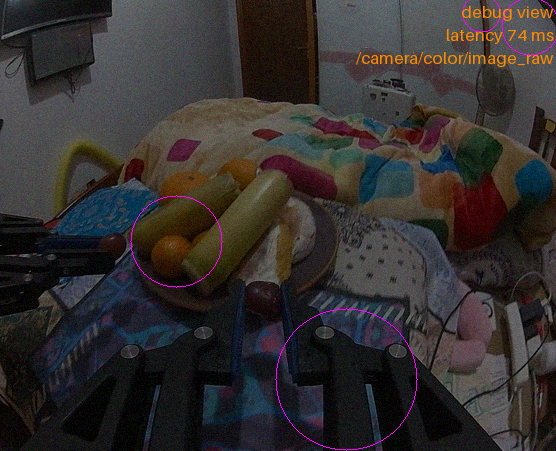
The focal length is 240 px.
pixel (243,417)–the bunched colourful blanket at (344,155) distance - 20.5 inches
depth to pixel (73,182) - 37.7 inches
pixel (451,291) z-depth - 12.0 inches
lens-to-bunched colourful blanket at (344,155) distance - 20.3 inches
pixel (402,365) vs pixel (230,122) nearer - pixel (402,365)
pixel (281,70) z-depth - 87.5 inches
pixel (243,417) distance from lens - 4.3 inches
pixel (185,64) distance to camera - 63.2 inches
